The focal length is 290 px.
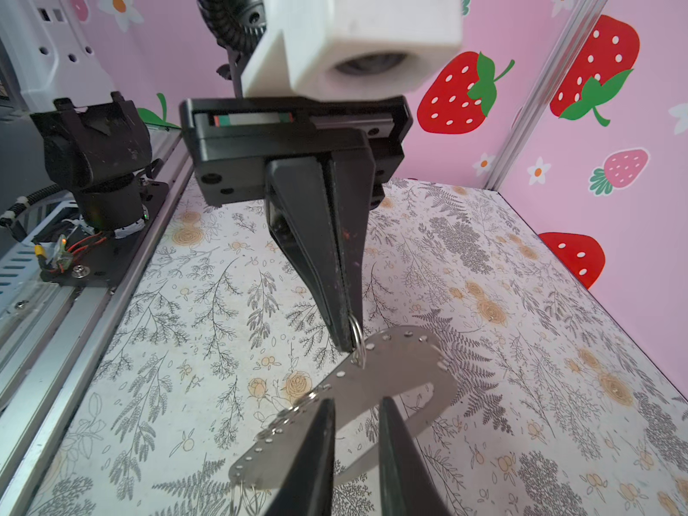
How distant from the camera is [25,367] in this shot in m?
0.27

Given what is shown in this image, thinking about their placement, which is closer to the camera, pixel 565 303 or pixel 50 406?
pixel 50 406

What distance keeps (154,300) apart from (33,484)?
0.16 meters

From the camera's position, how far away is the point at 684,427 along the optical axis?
34.9cm

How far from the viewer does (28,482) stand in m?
0.21

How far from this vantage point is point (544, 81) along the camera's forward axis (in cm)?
62.6

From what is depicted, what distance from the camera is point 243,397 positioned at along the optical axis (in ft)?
0.92

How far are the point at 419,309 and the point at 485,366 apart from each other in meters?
0.10

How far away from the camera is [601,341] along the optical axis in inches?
16.78

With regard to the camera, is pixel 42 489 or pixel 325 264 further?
pixel 42 489

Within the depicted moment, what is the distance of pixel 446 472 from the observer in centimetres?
26.7

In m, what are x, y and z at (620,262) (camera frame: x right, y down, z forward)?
(0.494, 0.008, 0.494)

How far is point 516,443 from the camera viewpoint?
297mm

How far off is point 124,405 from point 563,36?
916mm

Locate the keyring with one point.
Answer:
[360, 346]

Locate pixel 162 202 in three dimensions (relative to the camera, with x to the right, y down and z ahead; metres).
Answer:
(-0.271, -0.078, 0.444)

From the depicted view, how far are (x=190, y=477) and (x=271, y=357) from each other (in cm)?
10.9

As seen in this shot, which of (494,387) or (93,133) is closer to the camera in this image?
(93,133)
